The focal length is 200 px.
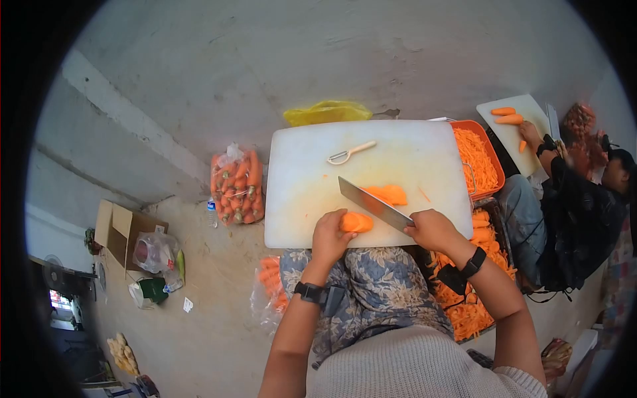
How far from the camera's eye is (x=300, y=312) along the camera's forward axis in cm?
35.2

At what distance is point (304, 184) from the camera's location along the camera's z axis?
0.53 metres

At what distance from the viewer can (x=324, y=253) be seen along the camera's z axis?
0.40 meters

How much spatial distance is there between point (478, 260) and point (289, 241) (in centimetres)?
42.8

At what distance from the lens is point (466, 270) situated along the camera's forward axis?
0.30 m

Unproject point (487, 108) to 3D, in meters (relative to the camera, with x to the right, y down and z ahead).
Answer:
(0.624, -0.423, 0.590)

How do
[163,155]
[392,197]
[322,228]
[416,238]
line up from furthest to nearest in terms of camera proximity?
1. [163,155]
2. [392,197]
3. [322,228]
4. [416,238]

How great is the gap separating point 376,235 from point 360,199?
97mm

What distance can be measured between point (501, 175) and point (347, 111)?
2.117 ft

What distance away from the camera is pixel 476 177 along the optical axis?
0.60 m

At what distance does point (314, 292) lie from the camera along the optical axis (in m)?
0.38

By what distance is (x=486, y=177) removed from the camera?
604mm

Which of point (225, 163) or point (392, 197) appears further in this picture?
point (225, 163)

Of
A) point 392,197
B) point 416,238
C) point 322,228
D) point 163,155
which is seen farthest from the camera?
point 163,155

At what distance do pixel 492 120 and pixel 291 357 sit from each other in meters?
1.00

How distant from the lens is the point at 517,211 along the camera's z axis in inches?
20.14

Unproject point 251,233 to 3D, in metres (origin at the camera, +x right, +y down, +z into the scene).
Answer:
(-0.434, 0.119, 0.975)

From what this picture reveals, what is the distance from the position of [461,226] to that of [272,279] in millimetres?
640

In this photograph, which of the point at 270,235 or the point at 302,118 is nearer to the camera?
the point at 270,235

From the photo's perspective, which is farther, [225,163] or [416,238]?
[225,163]

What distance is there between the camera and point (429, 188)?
49.0 cm

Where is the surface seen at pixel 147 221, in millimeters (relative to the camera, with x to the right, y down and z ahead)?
(-1376, 79, 1001)

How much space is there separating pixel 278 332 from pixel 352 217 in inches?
11.65
